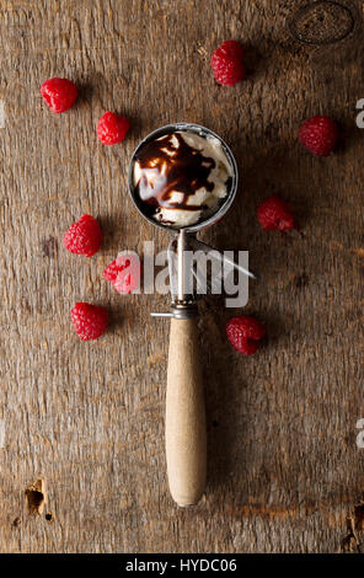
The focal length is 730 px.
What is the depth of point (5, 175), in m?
0.44
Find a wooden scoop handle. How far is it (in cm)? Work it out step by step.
Location: (186, 416)
Opposite edges: (183, 320), (188, 504)
Apparent size = sqrt((188 - 183)^2 + (504 - 320)^2) = 184 px
Actual size: about 10.2 cm
Depth = focal length * actual size / apparent size = 730 * 10.2 / 184 = 40.5 cm
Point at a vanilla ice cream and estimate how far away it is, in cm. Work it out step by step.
Location: (181, 177)
Opposite edges: (137, 197), (226, 158)
Apparent size = sqrt((226 - 137)^2 + (197 - 158)^2) = 97 px
Actual size: about 5.3 cm
Depth = focal length * actual size / apparent size = 730 * 5.3 / 97 = 39.9 cm
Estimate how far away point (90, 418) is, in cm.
43.8
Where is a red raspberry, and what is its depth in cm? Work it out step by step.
Location: (229, 63)
Opposite edges: (228, 85), (229, 41)
Apparent size = sqrt((229 - 228)^2 + (85 - 41)^2) = 44 px
Actual size: about 2.5 cm
Depth = focal length * actual size / apparent size = 730 * 2.5 / 44 = 41.5 cm
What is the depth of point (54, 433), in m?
0.44
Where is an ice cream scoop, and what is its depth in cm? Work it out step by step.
Location: (185, 208)
Opposite edges: (181, 123), (185, 503)
Apparent size = sqrt((185 - 181)^2 + (503 - 123)^2) = 380 px
Actual size: about 20.9 cm
Depth = focal length * actual size / apparent size = 730 * 20.9 / 380 = 40.1 cm
